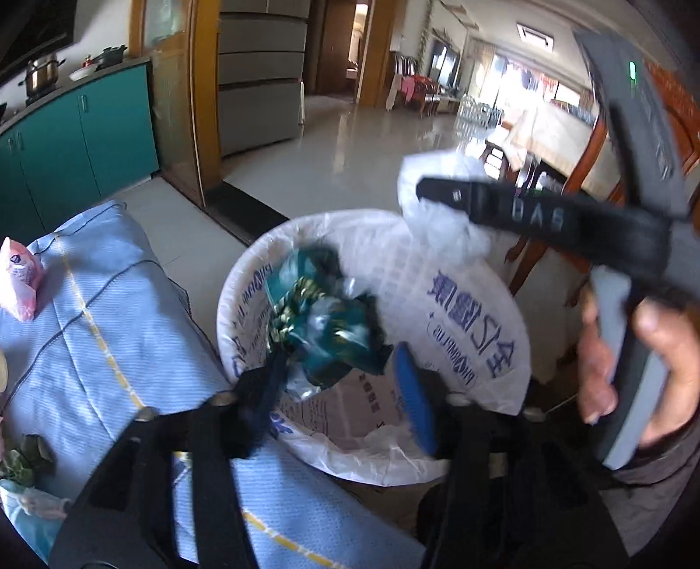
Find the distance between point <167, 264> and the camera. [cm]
86.9 centimeters
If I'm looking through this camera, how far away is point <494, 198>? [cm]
8.3 centimeters
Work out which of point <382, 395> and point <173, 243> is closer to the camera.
point <382, 395>
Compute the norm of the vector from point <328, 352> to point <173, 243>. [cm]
109.8 centimeters
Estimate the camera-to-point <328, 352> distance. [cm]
10.9 centimeters
